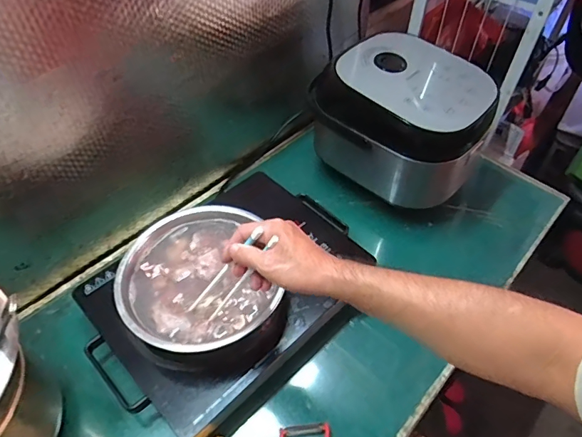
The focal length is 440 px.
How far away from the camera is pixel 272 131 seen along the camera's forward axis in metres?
1.053

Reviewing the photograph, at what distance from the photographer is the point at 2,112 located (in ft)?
1.943

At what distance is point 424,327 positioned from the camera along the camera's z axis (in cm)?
42.1

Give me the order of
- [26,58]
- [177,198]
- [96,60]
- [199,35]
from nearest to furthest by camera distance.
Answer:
[26,58] → [96,60] → [199,35] → [177,198]

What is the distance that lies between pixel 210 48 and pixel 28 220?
0.412 meters

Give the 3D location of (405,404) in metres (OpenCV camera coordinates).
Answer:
(0.174, 0.279, 0.648)

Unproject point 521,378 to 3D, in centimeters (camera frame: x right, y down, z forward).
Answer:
(20.7, 14.3, 37.7)

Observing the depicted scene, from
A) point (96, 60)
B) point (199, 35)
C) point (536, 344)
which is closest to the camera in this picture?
point (536, 344)

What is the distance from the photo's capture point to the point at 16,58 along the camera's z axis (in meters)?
0.569

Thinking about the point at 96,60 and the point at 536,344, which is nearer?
the point at 536,344

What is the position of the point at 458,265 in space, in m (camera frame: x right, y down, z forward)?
(0.355, 0.098, 0.891)

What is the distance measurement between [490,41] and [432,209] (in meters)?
0.644

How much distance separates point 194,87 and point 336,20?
441 millimetres

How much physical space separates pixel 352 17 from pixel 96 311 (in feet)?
2.668

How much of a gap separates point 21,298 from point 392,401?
2.065 feet

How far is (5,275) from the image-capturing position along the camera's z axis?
75.1cm

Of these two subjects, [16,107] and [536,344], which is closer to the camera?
[536,344]

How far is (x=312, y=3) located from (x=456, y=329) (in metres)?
0.768

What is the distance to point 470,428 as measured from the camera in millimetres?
1371

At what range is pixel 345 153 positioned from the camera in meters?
0.854

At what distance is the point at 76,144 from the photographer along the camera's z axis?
69.1 cm

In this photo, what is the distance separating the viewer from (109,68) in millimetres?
658

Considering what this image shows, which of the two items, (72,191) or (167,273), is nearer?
(167,273)
